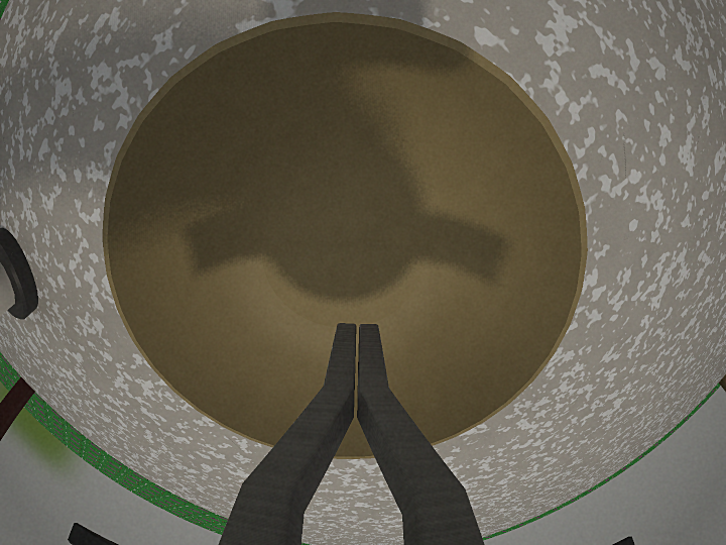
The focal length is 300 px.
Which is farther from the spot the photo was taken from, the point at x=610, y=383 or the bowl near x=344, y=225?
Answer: The point at x=610, y=383.
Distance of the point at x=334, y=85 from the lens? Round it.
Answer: Approximately 9 centimetres.
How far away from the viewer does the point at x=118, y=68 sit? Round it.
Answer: Approximately 9 centimetres.
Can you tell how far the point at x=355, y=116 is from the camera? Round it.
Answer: Approximately 10 centimetres.
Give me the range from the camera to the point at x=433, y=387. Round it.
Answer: Approximately 15 centimetres.
